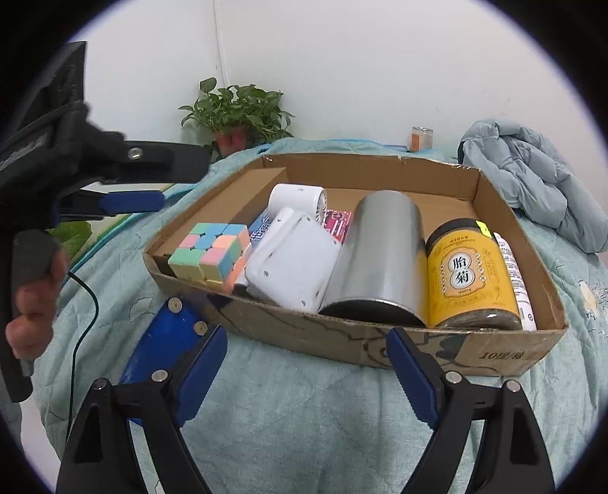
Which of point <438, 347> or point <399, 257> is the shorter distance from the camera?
point <438, 347>

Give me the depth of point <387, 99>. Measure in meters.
about 0.683 metres

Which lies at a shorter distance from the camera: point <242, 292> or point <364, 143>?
point <242, 292>

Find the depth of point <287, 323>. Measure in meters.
about 0.156 metres

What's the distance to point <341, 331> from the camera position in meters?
about 0.144 metres

